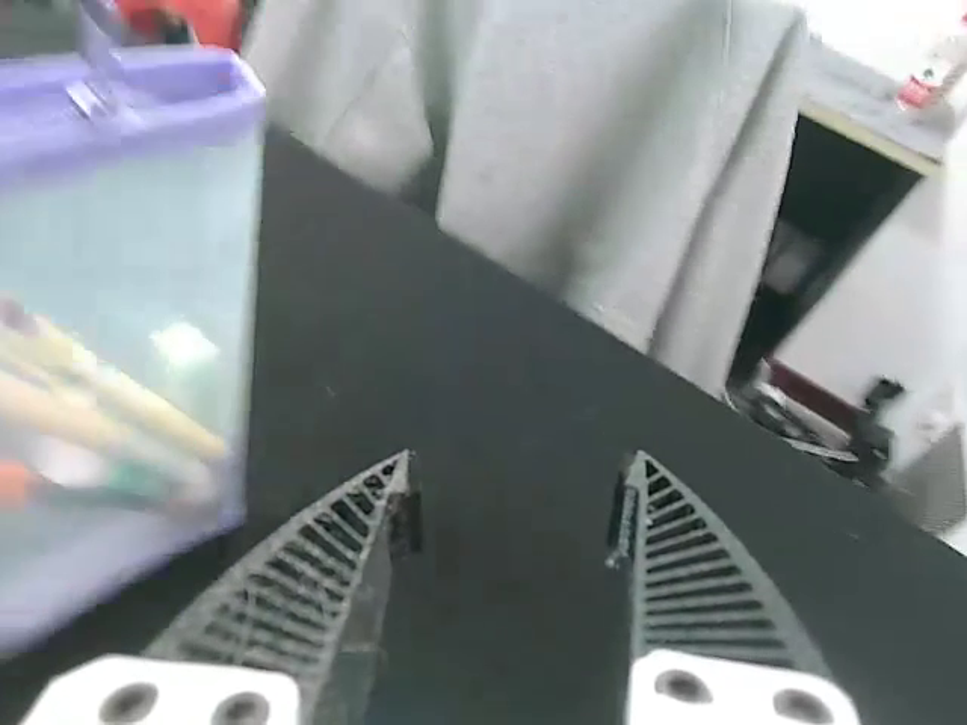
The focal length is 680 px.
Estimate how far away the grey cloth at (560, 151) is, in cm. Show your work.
Real size ≈ 50.7 cm
Opposite edges: (262, 77), (776, 206)
Apparent size = √((776 - 262)² + (206 - 77)²) = 530 px
Depth = focal length · real size / apparent size = 680 · 50.7 / 530 = 65.0 cm
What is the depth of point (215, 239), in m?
0.230
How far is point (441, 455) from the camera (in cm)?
40.3
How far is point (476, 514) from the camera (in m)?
0.382
